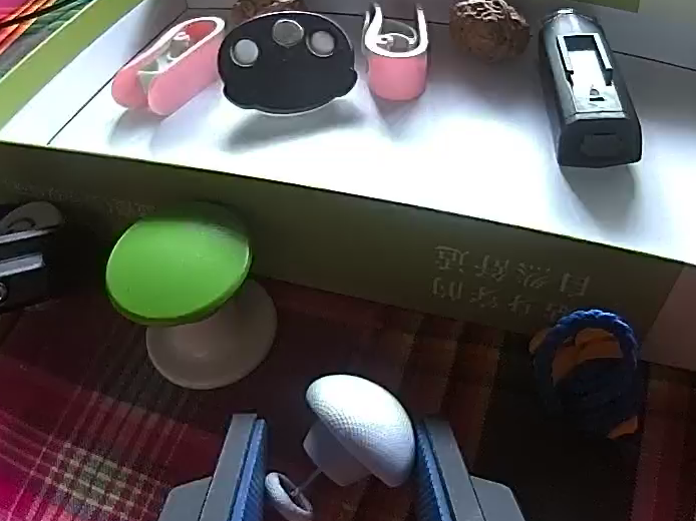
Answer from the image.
For a narrow frame that holds only half the photo, right or left, which half should go in so the green-topped mushroom toy is excluded?
Options: right | left
Answer: right
Going by the picture, should the green-topped mushroom toy be shifted left or right to make it more off-centre?
Options: right | left
Answer: left
